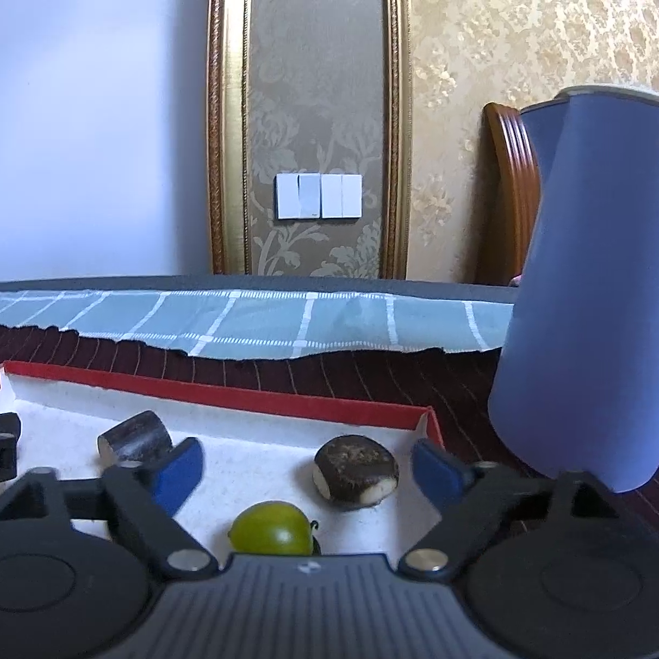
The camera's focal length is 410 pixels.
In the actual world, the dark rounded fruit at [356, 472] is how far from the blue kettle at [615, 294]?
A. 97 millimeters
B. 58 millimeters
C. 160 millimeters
C.
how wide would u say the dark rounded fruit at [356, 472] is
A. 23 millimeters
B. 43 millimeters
B.
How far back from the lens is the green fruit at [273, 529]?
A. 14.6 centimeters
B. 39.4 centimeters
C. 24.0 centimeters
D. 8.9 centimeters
A.
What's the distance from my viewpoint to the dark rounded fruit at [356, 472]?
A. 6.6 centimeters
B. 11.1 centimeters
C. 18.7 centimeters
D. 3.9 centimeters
C.
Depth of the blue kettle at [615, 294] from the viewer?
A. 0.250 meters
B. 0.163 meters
B.
